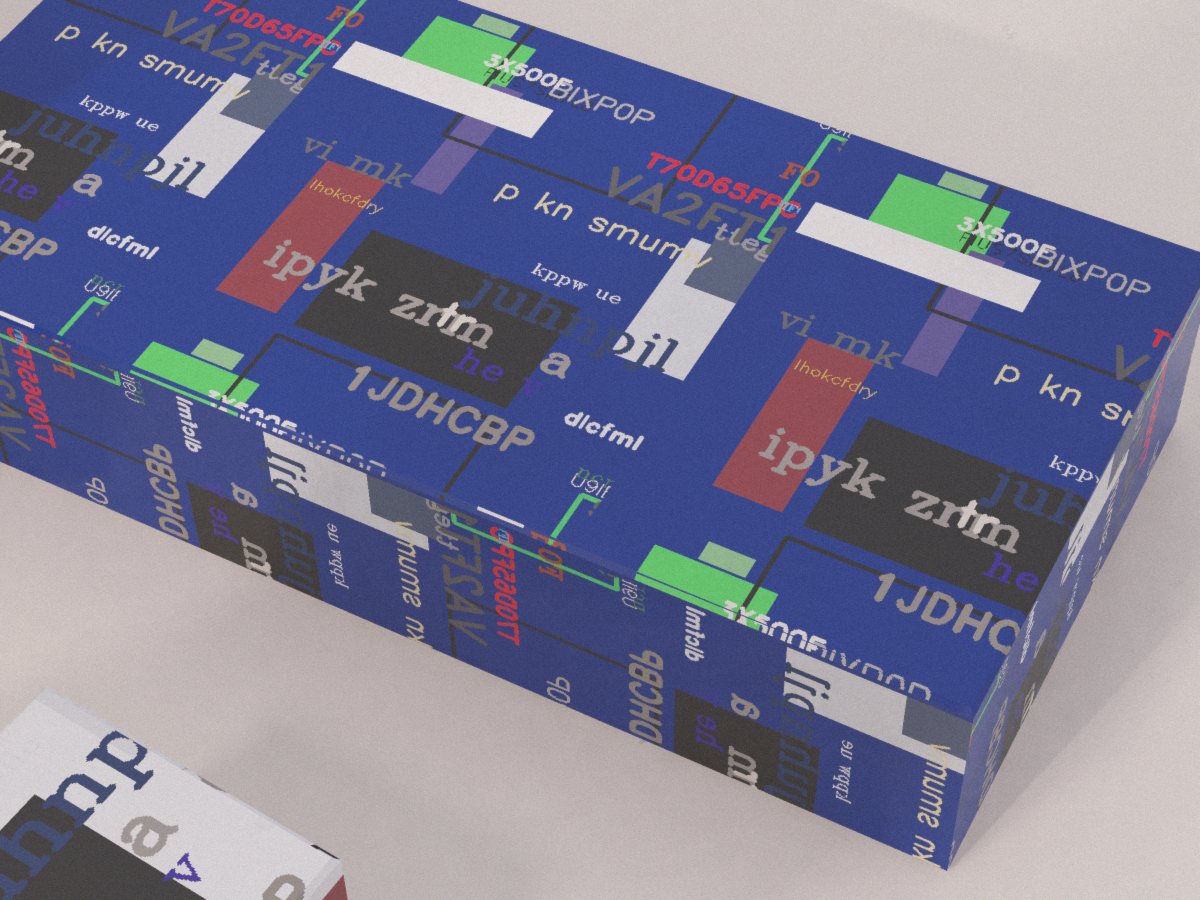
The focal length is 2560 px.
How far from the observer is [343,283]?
36.9cm

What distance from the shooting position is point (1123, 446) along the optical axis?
1.163 feet

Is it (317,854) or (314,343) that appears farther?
(314,343)

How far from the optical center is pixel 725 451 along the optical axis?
34.7cm

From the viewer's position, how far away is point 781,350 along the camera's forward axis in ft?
1.18

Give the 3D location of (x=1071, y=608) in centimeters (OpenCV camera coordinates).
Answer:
(6.7, 2.3, 36.6)

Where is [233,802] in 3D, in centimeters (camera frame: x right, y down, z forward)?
(-4.4, 4.3, 30.9)

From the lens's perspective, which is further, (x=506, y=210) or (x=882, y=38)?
(x=882, y=38)

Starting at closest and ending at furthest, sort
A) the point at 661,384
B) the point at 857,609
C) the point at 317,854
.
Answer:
the point at 317,854 < the point at 857,609 < the point at 661,384

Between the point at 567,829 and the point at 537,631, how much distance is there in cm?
2.8

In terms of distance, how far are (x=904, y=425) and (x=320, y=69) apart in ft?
0.37

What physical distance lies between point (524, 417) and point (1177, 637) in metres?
0.10

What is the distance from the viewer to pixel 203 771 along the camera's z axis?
14.15 inches

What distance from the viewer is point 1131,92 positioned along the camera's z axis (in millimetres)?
450

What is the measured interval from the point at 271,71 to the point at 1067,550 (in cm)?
14.7

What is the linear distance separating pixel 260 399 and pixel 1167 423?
0.14m

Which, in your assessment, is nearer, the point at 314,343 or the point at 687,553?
the point at 687,553

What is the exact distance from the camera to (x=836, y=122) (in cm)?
44.6

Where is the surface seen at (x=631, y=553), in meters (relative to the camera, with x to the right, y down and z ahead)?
(0.004, 0.014, 0.336)

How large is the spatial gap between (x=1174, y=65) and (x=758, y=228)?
117mm

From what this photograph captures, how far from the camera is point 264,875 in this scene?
303mm

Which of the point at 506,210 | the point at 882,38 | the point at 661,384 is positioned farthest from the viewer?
the point at 882,38

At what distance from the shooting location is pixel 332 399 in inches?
13.95
